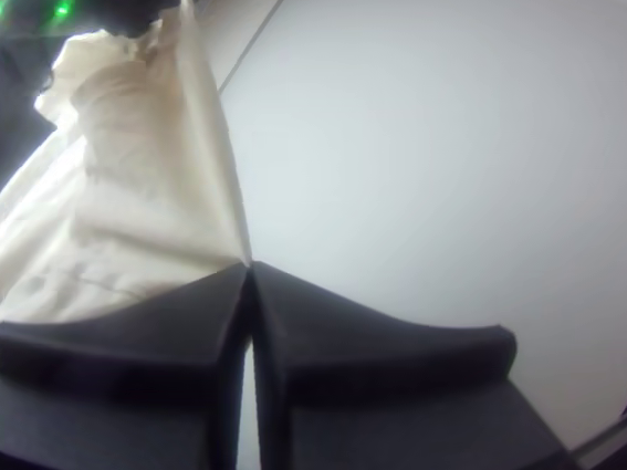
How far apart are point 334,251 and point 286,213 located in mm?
151

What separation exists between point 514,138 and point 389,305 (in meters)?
0.367

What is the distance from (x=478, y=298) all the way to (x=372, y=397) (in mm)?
609

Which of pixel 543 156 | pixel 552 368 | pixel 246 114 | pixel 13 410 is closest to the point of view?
pixel 13 410

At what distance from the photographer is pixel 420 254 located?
655 millimetres

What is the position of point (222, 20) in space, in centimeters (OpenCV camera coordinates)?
(-30.1, -74.4, 114.4)

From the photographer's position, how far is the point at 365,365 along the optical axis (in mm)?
42

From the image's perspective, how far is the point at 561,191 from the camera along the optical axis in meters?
0.534

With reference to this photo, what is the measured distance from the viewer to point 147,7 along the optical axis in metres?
0.250

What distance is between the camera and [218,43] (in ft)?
3.697

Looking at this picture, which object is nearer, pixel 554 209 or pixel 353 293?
pixel 554 209

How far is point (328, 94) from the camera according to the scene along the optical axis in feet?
2.736

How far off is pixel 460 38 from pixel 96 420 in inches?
32.91

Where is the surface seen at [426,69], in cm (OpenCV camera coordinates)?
(24.5, -33.1, 71.1)

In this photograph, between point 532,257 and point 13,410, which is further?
point 532,257

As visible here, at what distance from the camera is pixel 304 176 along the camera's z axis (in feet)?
2.707

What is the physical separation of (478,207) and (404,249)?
15.2 centimetres

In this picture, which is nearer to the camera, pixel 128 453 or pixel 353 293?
pixel 128 453

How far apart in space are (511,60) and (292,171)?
0.533 meters

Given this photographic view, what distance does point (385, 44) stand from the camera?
777 millimetres

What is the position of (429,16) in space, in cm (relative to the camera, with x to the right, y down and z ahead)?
(28.0, -47.1, 72.2)

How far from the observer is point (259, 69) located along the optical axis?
0.985 m

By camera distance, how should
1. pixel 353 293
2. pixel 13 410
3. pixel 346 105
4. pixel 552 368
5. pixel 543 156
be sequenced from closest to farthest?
pixel 13 410
pixel 552 368
pixel 543 156
pixel 353 293
pixel 346 105
